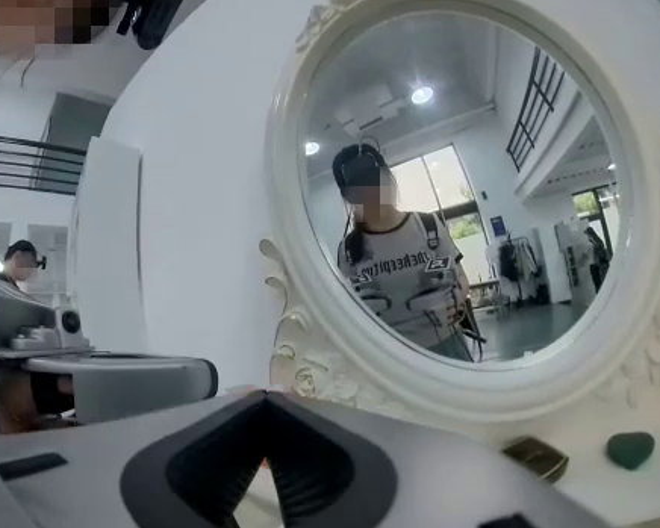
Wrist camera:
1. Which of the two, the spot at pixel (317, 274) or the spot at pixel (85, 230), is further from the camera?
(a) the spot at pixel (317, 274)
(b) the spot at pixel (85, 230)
(b) the spot at pixel (85, 230)
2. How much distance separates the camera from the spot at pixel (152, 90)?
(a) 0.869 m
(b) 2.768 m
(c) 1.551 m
(a) 0.869 m
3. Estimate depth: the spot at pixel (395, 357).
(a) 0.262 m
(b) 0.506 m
(a) 0.262 m
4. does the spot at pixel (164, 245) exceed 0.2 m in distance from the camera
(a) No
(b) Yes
(b) Yes
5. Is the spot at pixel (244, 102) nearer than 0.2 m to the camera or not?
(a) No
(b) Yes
(a) No
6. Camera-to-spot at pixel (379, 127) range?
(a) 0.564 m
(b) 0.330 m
(b) 0.330 m
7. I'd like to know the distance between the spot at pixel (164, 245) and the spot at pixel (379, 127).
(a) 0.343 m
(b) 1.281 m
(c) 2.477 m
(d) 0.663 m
(d) 0.663 m
